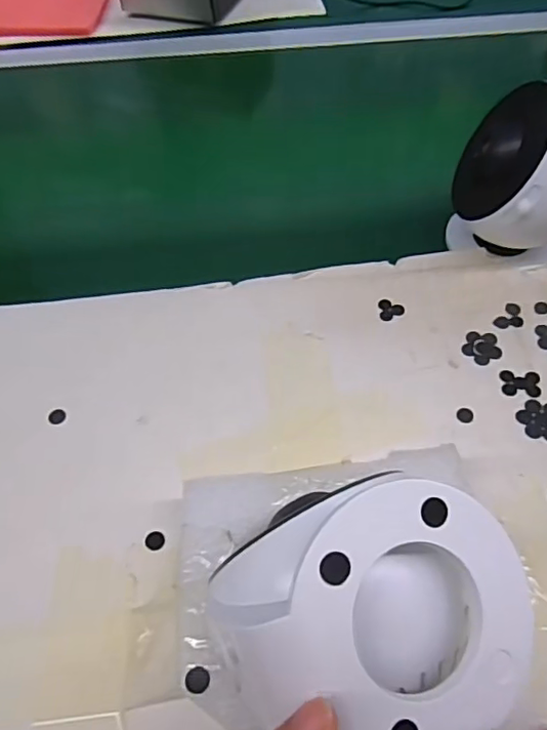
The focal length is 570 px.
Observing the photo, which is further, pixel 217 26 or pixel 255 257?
pixel 255 257

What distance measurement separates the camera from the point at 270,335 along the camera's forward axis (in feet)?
1.297

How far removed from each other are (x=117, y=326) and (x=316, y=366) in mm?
139

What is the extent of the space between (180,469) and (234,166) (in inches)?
36.89

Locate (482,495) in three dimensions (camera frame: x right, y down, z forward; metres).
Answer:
(0.121, 0.075, 0.320)

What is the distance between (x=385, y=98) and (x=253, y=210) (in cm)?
36.4

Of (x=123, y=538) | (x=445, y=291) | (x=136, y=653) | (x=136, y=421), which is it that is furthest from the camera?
(x=445, y=291)

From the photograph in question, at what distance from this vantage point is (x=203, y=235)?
120.8 centimetres

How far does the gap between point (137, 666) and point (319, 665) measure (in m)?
0.146

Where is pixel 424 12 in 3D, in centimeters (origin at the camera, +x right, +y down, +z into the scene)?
(19.5, -45.1, 71.8)

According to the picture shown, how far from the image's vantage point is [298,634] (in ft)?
0.553

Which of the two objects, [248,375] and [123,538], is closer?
[123,538]

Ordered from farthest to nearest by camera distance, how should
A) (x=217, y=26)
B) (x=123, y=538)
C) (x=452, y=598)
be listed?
1. (x=217, y=26)
2. (x=123, y=538)
3. (x=452, y=598)

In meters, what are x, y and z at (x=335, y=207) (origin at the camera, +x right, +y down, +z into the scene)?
(0.139, -0.348, 1.250)

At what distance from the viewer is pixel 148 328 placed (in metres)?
0.395

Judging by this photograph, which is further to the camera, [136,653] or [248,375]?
[248,375]

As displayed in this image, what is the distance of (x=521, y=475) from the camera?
0.327m

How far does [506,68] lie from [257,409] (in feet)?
3.731

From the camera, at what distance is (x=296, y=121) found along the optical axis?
1.146m

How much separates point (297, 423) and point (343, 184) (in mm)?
991

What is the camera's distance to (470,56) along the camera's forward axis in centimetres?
115.1

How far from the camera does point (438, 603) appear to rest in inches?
7.90

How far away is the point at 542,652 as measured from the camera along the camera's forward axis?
274 millimetres
